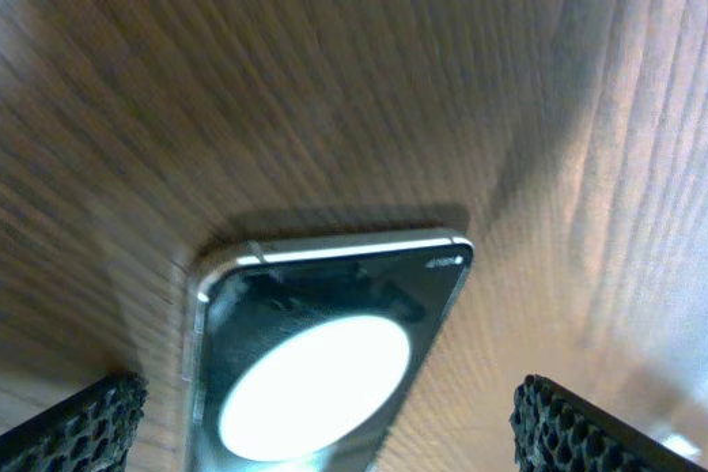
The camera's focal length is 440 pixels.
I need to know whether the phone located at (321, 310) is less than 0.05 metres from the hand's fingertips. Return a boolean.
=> True
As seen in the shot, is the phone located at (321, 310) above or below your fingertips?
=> Above
